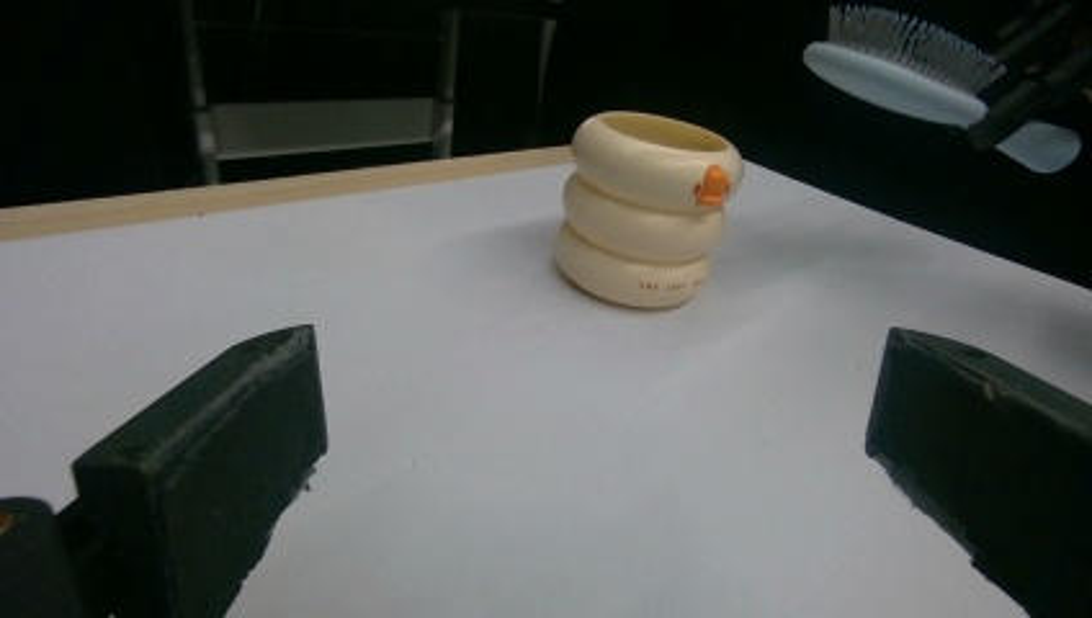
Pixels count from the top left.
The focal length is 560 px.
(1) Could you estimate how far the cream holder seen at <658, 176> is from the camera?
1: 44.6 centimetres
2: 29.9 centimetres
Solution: 2
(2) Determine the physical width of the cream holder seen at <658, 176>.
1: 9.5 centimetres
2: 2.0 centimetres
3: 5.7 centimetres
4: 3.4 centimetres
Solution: 1
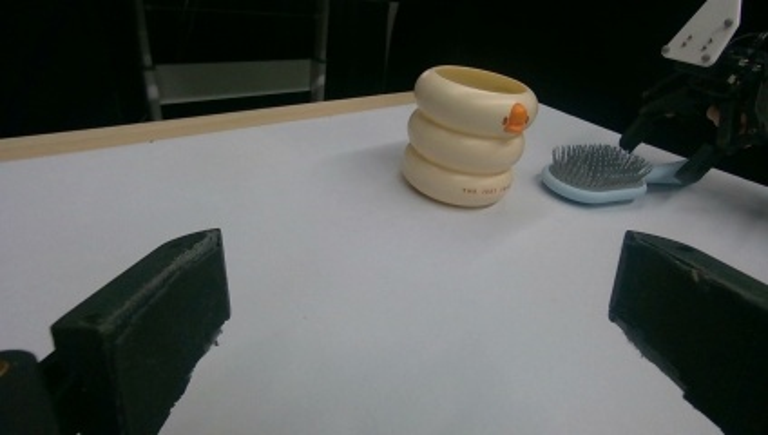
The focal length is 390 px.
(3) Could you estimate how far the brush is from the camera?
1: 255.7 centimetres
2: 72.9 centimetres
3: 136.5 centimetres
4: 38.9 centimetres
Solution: 4
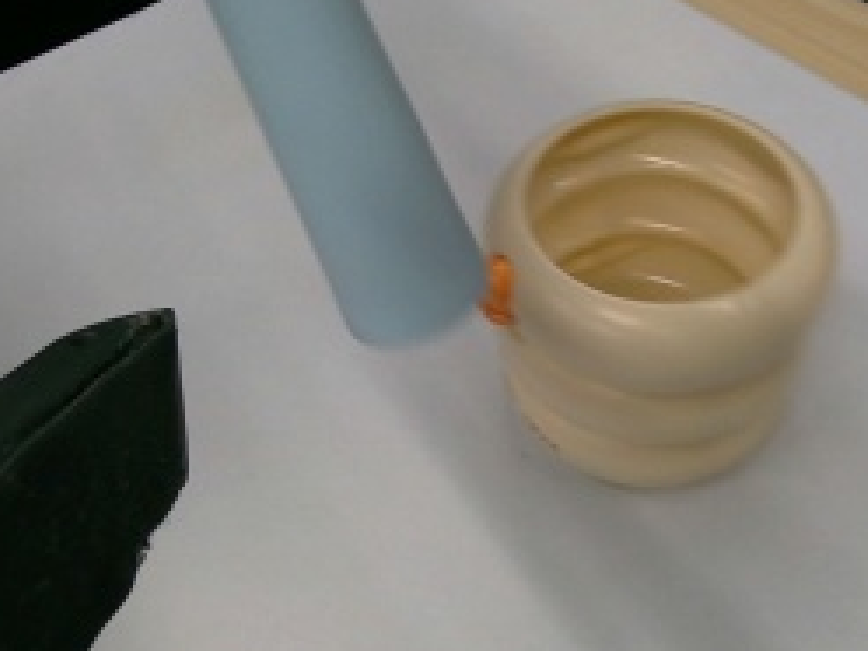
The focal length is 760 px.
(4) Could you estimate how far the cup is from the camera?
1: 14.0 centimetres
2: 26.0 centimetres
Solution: 2
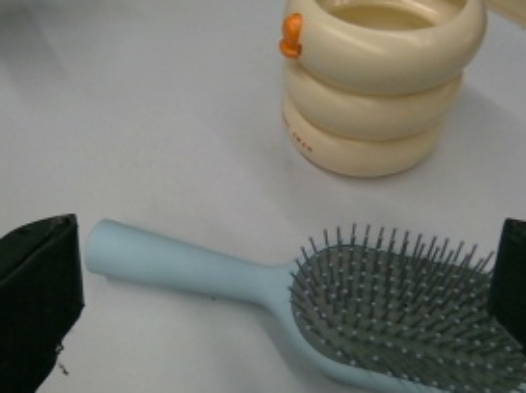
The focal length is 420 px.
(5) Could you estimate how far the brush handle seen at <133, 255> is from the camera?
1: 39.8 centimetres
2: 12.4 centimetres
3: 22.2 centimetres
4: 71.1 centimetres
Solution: 3
